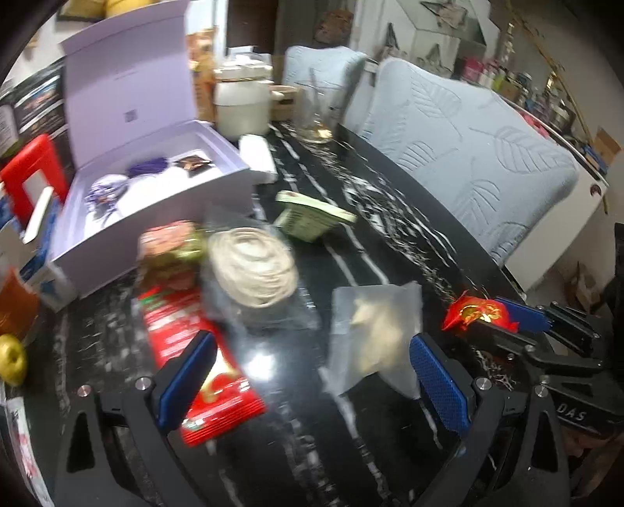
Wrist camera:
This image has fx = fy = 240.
<question>From the camera, how far is pixel 272,157 (metres)? Round it. Reply in plain English.</question>
<answer>Its depth is about 0.35 metres.</answer>
<question>From the camera, how far is pixel 467,272 (metres)? Round it. Reply in plain English.</question>
<answer>Its depth is about 0.23 metres.</answer>
<question>From the camera, how far is pixel 399,436 (metres)? Round it. Reply in plain English.</question>
<answer>Its depth is about 0.13 metres.</answer>
<question>From the camera, how far is pixel 167,204 (metres)? Round it. Reply in plain English.</question>
<answer>Its depth is about 0.18 metres.</answer>
<question>From the camera, how far is pixel 183,396 (metres)? Round it. Reply in plain English.</question>
<answer>Its depth is about 0.07 metres.</answer>
<question>From the camera, how far is pixel 513,247 (metres)? Round it. Reply in plain English.</question>
<answer>Its depth is about 0.28 metres.</answer>
<question>If I drew a straight line from pixel 167,204 to pixel 272,157, how long would it be (metres)? Round it. Reply in plain English.</question>
<answer>Roughly 0.21 metres.</answer>
